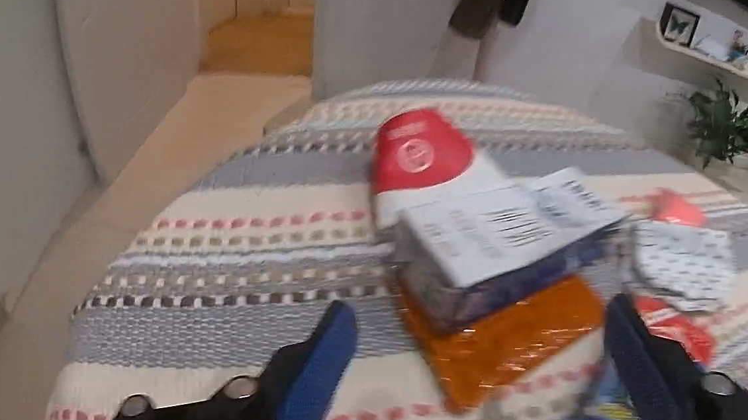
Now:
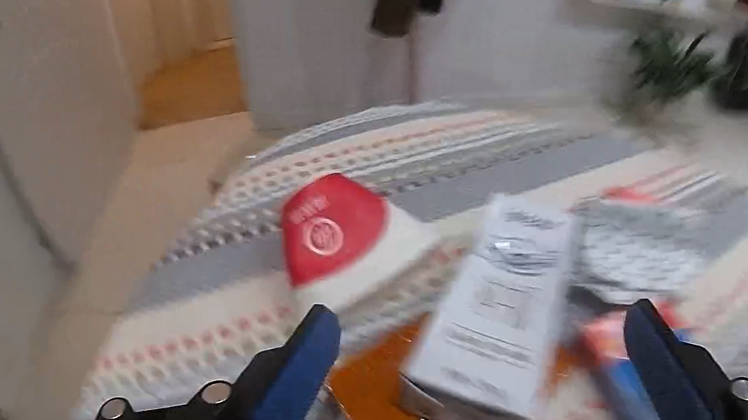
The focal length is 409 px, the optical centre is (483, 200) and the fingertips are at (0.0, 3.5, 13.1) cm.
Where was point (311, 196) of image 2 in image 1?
[409, 120]
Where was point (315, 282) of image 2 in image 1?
[398, 191]
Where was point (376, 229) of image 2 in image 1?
[461, 163]
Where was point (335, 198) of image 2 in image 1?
[431, 127]
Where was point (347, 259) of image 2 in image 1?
[430, 180]
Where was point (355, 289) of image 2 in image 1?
[431, 206]
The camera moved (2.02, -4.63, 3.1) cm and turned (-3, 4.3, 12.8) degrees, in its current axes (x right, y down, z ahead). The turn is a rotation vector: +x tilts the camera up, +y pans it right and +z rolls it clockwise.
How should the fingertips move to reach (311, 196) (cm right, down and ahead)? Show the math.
Match in image 1: (409, 120)
Lens distortion: small
Corrected for the turn = (409, 120) rotated by (3, -4.3, -12.8) degrees = (357, 119)
Disparity in y = 119 − 196 = -77 px
Pixels from centre = 119 − 200 = -81 px
Depth = (focal length × move down − pixels from centre × move ahead) / disparity = (409 × (-4.63) − (-81) × 3.1) / (-77) = (-1893.67 − (-251.1)) / (-77) = -1642.57 / (-77) = 21.3 cm
Right of the camera ≈ -9.6 cm
Down from the camera ≈ -0.2 cm
Offset = (right, down, depth) − fingertips = (-9.6, -0.2, 21.3) − (0.0, 3.5, 13.1) = (-9.6, -3.7, 8.2) cm
Between the fingers? no
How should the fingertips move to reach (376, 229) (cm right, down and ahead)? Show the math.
Match in image 1: (461, 163)
Lens distortion: small
Corrected for the turn = (461, 163) rotated by (3, -4.3, -12.8) degrees = (420, 150)
Disparity in y = 150 − 229 = -79 px
Pixels from centre = 150 − 200 = -50 px
Depth = (focal length × move down − pixels from centre × move ahead) / disparity = (409 × (-4.63) − (-50) × 3.1) / (-79) = (-1893.67 − (-155)) / (-79) = -1738.67 / (-79) = 22.0 cm
Right of the camera = (x − centre x) × depth / focal length = (376 − 483) × 22.0 / 409 = -5.8 cm
Down from the camera = (y − centre y) × depth / focal length = (229 − 200) × 22.0 / 409 = 1.6 cm
Offset = (right, down, depth) − fingertips = (-5.8, 1.6, 22.0) − (0.0, 3.5, 13.1) = (-5.8, -1.9, 8.9) cm
Between the fingers? no
